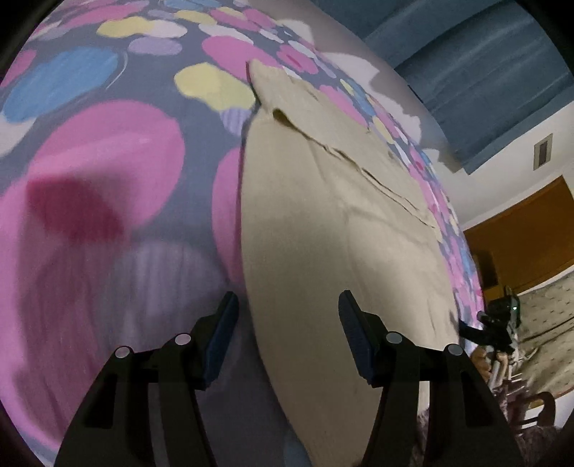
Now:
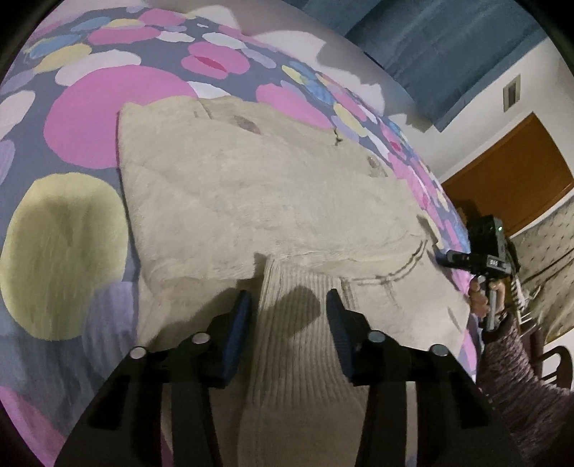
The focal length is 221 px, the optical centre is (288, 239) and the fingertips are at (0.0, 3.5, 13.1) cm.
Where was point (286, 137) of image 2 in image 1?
[334, 112]
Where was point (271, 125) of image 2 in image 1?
[325, 103]
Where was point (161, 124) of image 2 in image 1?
[271, 76]
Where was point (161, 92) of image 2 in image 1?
[269, 63]
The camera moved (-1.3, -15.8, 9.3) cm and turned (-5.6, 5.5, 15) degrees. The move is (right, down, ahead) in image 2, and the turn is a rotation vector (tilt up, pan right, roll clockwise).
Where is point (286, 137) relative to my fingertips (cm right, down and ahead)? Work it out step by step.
In image 1: (334, 112)
Lens distortion: too large to triangulate
Estimated depth ≈ 23.8 cm
Right of the camera ≈ -0.2 cm
Down from the camera ≈ -11.9 cm
From the fingertips = (right, down, depth) - fingertips = (-0.2, -11.9, 23.8) - (0.0, 3.5, 13.1) = (-0.2, -15.4, 10.7) cm
If I closed now, would that point be between the fingertips? no
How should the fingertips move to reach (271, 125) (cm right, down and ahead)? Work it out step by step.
In image 1: (325, 103)
Lens distortion: too large to triangulate
Estimated depth ≈ 23.2 cm
Right of the camera ≈ -1.9 cm
Down from the camera ≈ -13.2 cm
From the fingertips = (right, down, depth) - fingertips = (-1.9, -13.2, 23.2) - (0.0, 3.5, 13.1) = (-1.9, -16.7, 10.1) cm
If I closed now, would that point be between the fingertips? no
